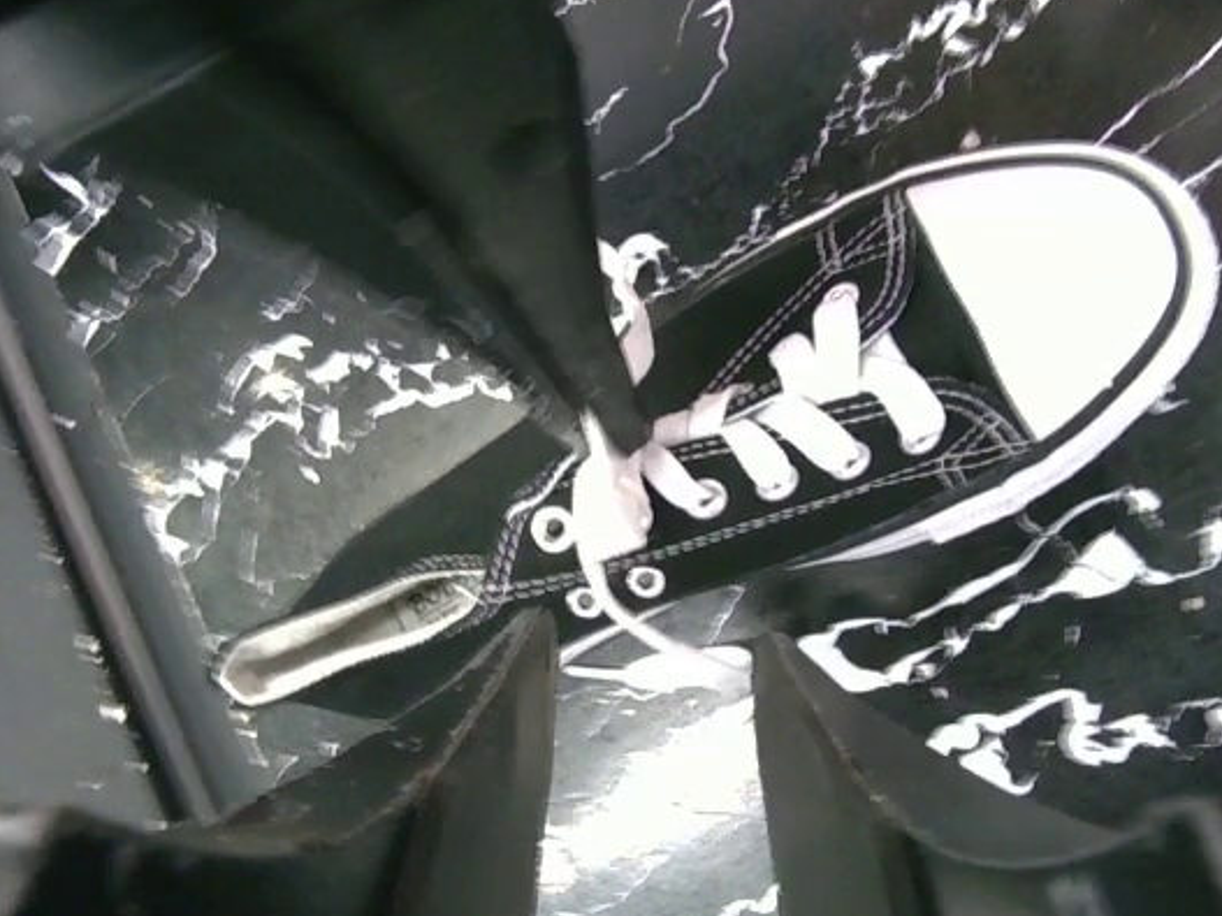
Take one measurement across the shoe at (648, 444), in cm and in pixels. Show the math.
Real size ≈ 22.8 cm
Edge pixels: (325, 571), (1208, 225)
Size in the image = √((1208 − 325)² + (571 − 225)²) = 948 px
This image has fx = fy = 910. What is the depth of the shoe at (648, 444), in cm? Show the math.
Distance from the camera = focal length × real size / size in the image = 910 × 22.8 / 948 = 21.9 cm
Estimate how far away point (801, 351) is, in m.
0.205
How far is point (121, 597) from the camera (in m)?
0.328
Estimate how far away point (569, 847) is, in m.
0.268
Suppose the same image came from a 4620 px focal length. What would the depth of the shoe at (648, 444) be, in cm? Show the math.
Distance from the camera = focal length × real size / size in the image = 4620 × 22.8 / 948 = 111.1 cm
